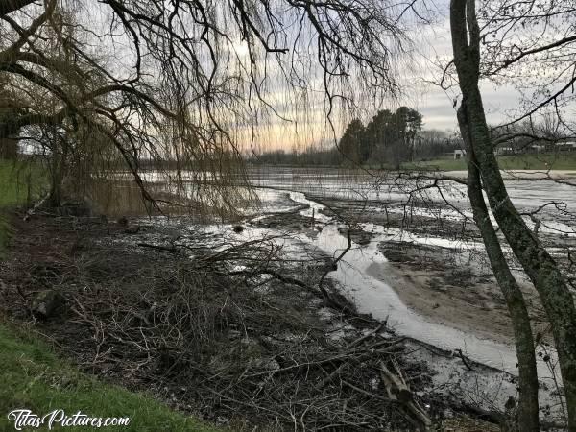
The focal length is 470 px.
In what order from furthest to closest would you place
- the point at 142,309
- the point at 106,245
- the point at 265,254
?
1. the point at 106,245
2. the point at 265,254
3. the point at 142,309

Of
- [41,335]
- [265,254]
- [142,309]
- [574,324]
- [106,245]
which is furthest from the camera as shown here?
[106,245]

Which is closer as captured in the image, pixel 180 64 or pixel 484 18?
pixel 484 18

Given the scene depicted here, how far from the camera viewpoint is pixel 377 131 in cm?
467

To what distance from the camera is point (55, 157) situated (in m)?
8.91

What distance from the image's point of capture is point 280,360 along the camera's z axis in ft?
20.5

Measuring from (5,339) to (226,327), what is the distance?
296cm

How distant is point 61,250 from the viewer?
11.7 m

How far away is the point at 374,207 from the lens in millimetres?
26547

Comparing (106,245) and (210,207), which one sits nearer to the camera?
(210,207)

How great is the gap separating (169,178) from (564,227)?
17.1 metres

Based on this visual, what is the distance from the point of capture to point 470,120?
4.38 metres

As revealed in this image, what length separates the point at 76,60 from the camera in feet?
21.9

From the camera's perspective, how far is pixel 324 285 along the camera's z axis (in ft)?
34.6

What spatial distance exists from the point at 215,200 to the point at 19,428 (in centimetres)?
391

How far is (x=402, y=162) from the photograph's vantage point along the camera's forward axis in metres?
5.11

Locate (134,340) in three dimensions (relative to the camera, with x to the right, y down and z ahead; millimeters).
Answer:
(-2130, 1729, 6598)

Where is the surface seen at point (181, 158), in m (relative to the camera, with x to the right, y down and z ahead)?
(-1.37, -0.74, 6.13)

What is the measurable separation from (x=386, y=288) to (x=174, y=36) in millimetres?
7503

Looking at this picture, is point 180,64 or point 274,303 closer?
point 180,64

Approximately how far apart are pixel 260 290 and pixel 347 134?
4906 mm

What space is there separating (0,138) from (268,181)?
6.02 m

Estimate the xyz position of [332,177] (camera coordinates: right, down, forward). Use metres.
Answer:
(0.44, -0.38, 4.69)
